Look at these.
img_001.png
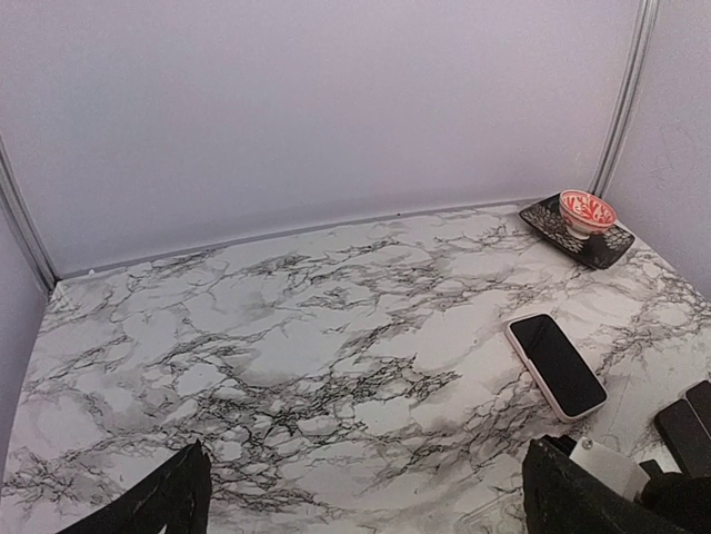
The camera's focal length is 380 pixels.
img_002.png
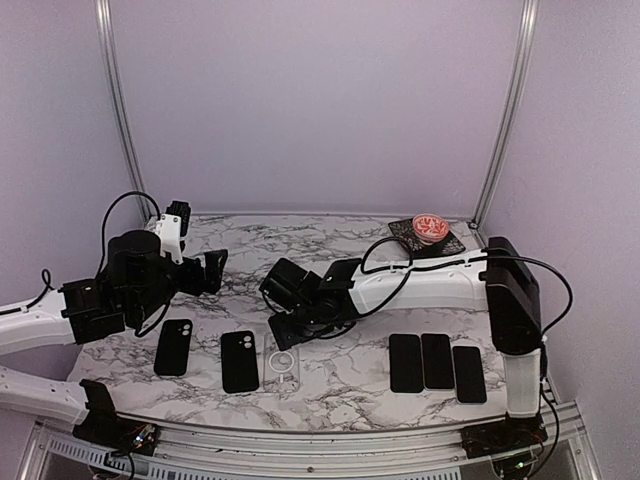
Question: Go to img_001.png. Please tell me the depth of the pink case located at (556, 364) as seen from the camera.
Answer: ~15.5 in

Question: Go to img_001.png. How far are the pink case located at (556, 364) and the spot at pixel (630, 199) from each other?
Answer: ~23.7 in

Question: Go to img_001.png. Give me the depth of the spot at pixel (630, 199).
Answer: ~28.6 in

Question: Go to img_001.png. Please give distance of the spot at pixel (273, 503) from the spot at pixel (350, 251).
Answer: ~14.6 in

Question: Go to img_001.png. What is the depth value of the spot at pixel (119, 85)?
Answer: ~15.5 in

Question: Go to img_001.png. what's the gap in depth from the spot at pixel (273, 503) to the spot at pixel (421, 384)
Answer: ~4.1 in

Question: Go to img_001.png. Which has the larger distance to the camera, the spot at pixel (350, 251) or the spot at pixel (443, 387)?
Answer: the spot at pixel (350, 251)

